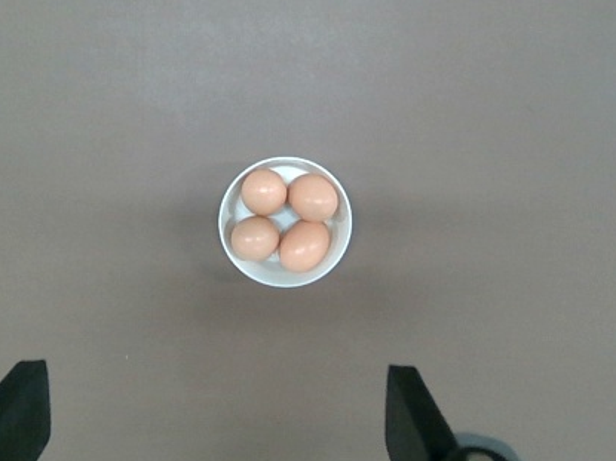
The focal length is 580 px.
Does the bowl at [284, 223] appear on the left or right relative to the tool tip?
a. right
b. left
a
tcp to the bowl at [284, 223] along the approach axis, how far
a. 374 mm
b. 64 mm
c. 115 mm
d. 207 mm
a
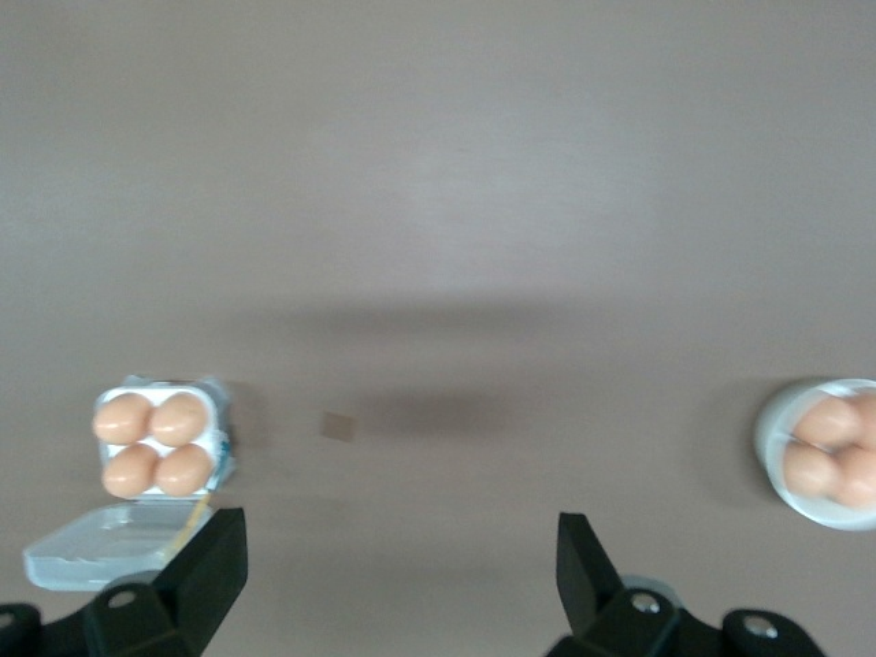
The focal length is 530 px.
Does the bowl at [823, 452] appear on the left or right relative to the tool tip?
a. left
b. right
b
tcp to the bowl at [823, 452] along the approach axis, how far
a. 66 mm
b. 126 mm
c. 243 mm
c
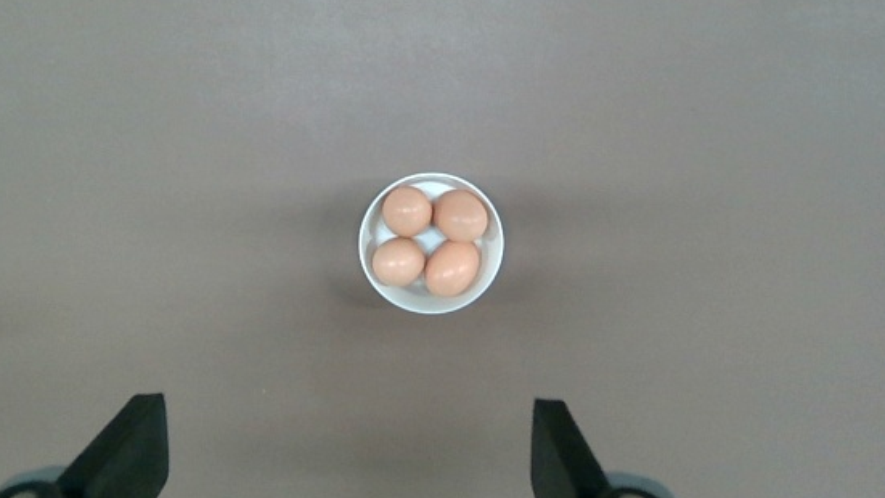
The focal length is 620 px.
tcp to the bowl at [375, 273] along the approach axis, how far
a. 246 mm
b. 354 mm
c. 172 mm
b
